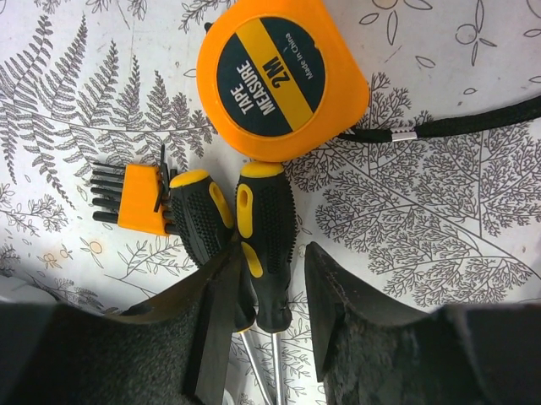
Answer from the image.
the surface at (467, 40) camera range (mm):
115
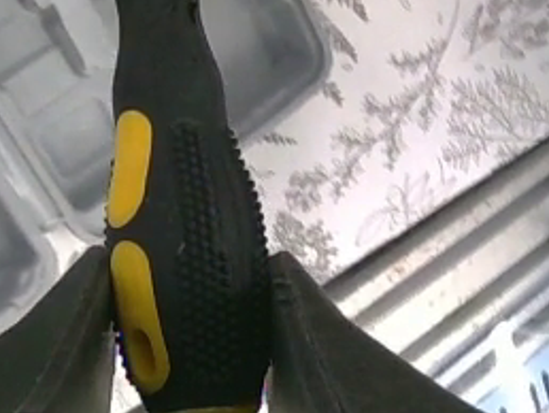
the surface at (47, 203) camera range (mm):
258
